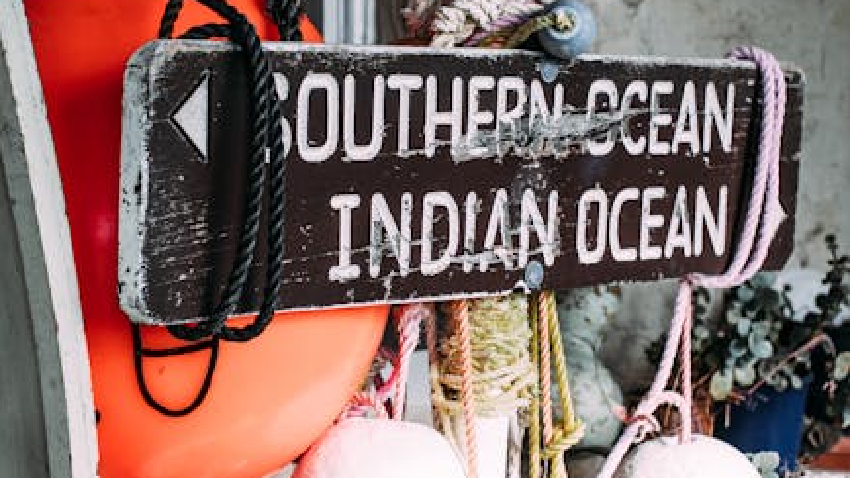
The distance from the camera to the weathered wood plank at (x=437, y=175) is 2.5 m.
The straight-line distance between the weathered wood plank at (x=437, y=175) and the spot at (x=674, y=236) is 0.4 m.
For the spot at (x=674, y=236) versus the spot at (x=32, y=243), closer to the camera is the spot at (x=32, y=243).
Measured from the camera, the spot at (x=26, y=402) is 2.2 m away.
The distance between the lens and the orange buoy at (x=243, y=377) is 2.4 m.
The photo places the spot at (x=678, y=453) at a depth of 2.9 m.
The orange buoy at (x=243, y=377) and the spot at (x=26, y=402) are 0.3 m apart.
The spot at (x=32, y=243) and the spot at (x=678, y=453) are 1.0 m apart.
